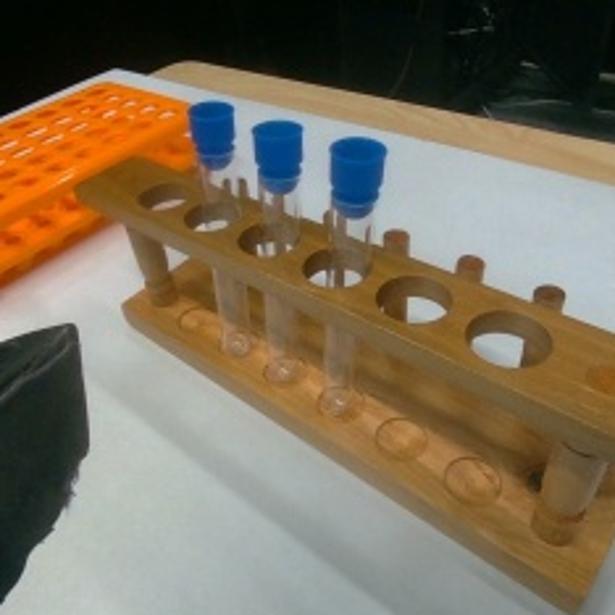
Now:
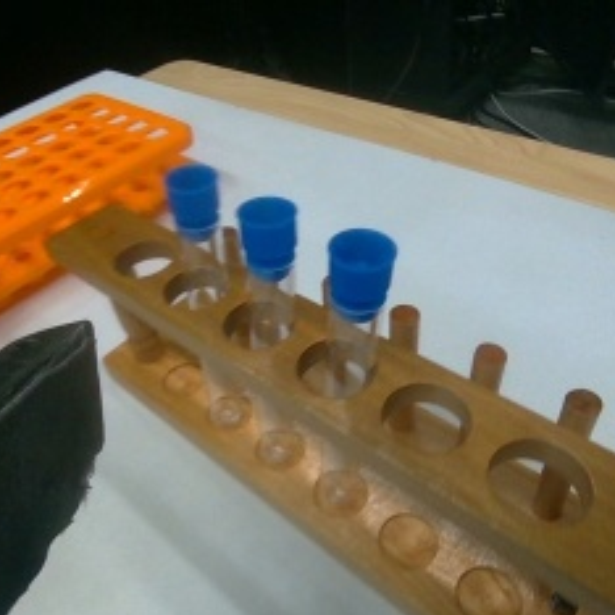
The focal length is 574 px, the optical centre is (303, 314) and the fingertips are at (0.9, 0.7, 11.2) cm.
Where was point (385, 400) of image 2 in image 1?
[379, 288]
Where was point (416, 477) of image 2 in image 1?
[403, 337]
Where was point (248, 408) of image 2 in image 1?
[256, 341]
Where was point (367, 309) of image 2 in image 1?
[361, 203]
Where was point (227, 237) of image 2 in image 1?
[240, 183]
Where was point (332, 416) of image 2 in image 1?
[332, 299]
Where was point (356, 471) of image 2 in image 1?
[354, 387]
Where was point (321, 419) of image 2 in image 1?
[322, 302]
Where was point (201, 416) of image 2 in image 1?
[213, 348]
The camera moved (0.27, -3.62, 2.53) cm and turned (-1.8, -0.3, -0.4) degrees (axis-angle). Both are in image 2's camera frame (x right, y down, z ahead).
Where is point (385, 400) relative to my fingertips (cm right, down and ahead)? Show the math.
Same point in image 1: (379, 288)
Lens distortion: small
Corrected for the turn = (379, 288) rotated by (1.8, 0.3, 0.4) degrees = (382, 270)
Shift in y = 270 − 400 = -130 px
Pixels from centre = 270 − 314 = -44 px
Depth = (focal length × move down − pixels from centre × move ahead) / shift = (574 × (-3.62) − (-44) × 2.53) / (-130) = (-2077.88 − (-111.32)) / (-130) = -1966.56 / (-130) = 15.1 cm
Right of the camera = (x − centre x) × depth / focal length = (385 − 303) × 15.1 / 574 = 2.2 cm
Down from the camera = (y − centre y) × depth / focal length = (400 − 314) × 15.1 / 574 = 2.3 cm
Offset = (right, down, depth) − fingertips = (2.2, 2.3, 15.1) − (0.9, 0.7, 11.2) = (1.3, 1.6, 3.9) cm
Between the fingers? no
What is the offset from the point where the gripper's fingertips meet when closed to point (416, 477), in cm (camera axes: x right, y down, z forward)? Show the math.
Same point in image 1: (403, 337)
Lens distortion: small
Corrected for the turn = (403, 337) rotated by (1.8, 0.3, 0.4) degrees = (406, 320)
Shift in y = 320 − 477 = -157 px
Pixels from centre = 320 − 314 = 6 px
Depth = (focal length × move down − pixels from centre × move ahead) / shift = (574 × (-3.62) − 6 × 2.53) / (-157) = (-2077.88 − 15.18) / (-157) = -2093.06 / (-157) = 13.3 cm
Right of the camera = (x − centre x) × depth / focal length = (416 − 303) × 13.3 / 574 = 2.6 cm
Down from the camera = (y − centre y) × depth / focal length = (477 − 314) × 13.3 / 574 = 3.8 cm
Offset = (right, down, depth) − fingertips = (2.6, 3.8, 13.3) − (0.9, 0.7, 11.2) = (1.7, 3.1, 2.1) cm
Between the fingers? no
